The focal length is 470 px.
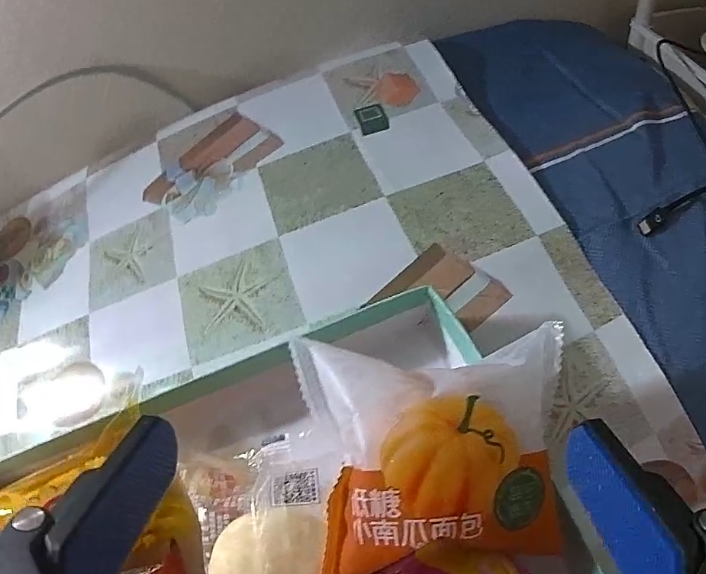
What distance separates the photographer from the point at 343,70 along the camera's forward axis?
0.325 meters

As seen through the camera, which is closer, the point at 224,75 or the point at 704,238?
the point at 704,238

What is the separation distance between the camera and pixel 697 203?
0.245 m

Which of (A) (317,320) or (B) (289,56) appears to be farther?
(B) (289,56)

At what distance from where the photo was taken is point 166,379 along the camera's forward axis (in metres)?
0.237

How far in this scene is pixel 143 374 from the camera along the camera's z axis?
0.789 feet

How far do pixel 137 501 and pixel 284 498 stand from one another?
8.1 cm

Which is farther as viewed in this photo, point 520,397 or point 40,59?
point 40,59

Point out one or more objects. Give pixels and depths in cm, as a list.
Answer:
- pumpkin bread packet (439, 477): 13.0 cm
- mint-rimmed box (446, 313): 20.1 cm

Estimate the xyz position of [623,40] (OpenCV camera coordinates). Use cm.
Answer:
(30.7, -28.0, 41.5)

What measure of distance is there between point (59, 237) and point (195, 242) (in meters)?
0.130

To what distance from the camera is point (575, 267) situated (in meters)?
0.235

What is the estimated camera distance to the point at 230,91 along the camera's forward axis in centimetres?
35.0

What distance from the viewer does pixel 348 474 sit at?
0.465 ft

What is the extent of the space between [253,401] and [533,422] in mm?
130

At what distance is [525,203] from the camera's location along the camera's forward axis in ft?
0.847

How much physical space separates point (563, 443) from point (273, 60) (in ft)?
1.094

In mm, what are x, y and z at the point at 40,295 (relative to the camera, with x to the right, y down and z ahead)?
(-226, 6, 284)
